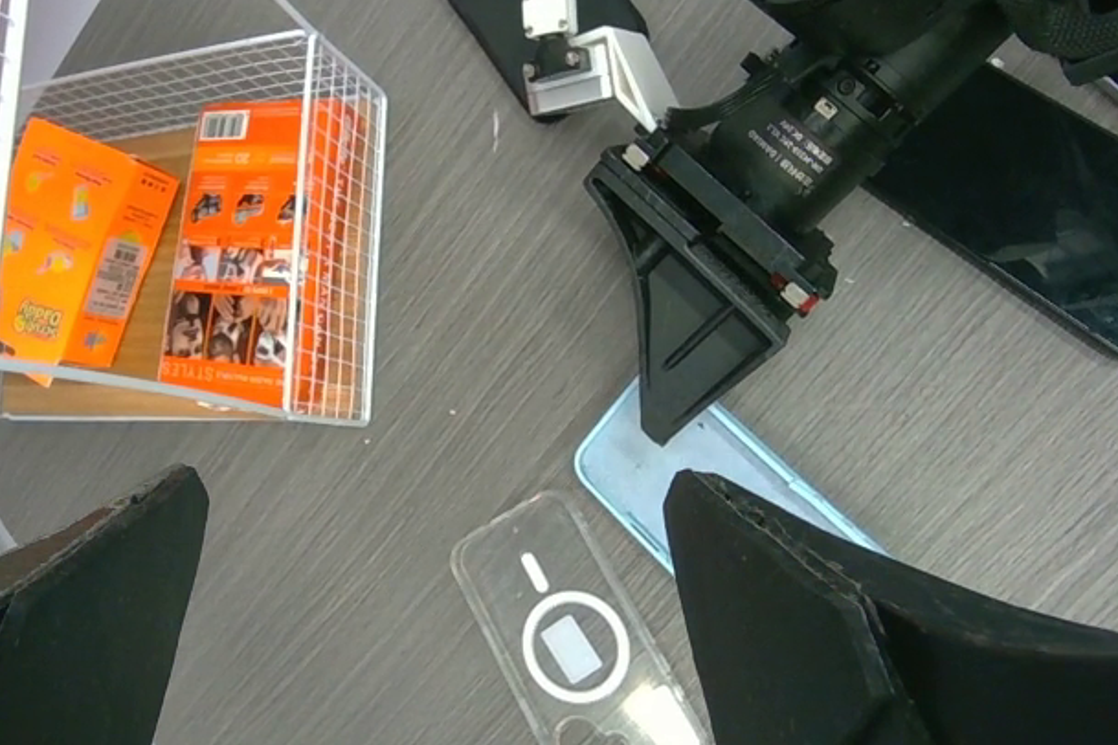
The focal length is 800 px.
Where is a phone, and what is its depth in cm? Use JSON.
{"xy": [1107, 239], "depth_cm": 32.6}
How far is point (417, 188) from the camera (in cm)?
46.4
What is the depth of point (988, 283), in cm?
34.9
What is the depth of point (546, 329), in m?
0.426
